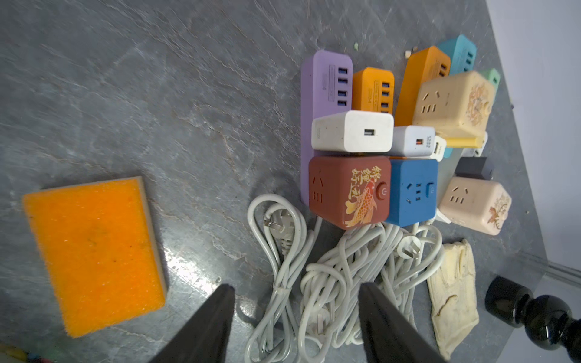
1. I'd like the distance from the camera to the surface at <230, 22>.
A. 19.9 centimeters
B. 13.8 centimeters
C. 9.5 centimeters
A.
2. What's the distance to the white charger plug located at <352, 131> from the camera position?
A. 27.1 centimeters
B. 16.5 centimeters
B.
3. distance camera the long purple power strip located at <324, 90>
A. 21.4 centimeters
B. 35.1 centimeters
A.
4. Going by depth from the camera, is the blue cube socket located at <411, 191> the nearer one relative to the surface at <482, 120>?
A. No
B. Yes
B.
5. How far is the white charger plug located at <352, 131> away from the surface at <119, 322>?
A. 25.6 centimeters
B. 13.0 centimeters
A.
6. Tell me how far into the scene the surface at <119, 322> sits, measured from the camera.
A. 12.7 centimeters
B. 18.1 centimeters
B.
